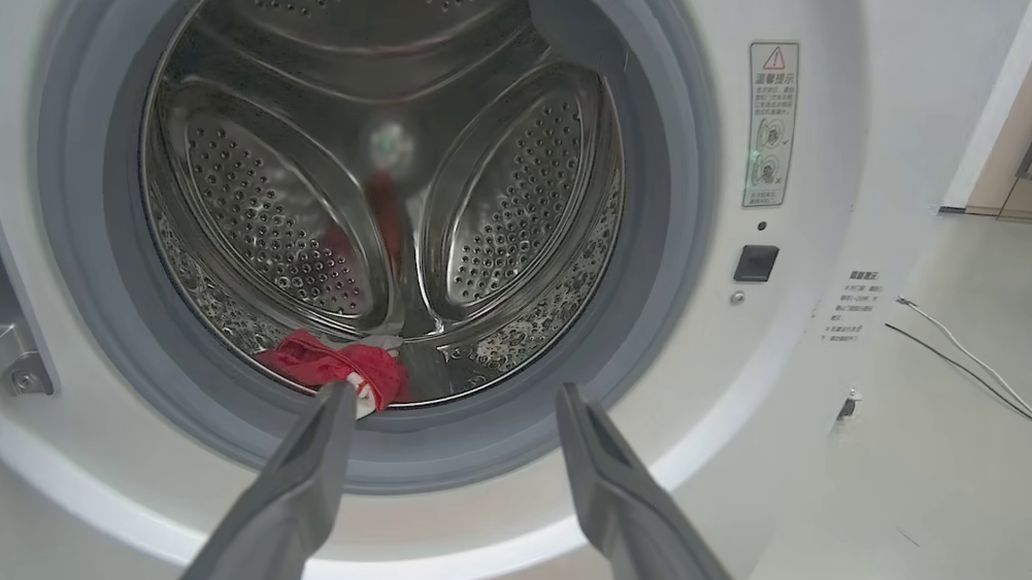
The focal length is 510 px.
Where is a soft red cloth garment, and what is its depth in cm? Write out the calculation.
Pixel: (305, 361)
Opposite edges: (278, 344), (403, 387)
Apparent span = √((403 - 278)² + (387 - 344)²) = 132 px
True span ≈ 9.9 cm
Depth = focal length × true span / apparent span = 510 × 9.9 / 132 = 38.2 cm
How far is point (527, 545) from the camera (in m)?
0.342
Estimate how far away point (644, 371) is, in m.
0.293
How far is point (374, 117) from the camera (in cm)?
53.5
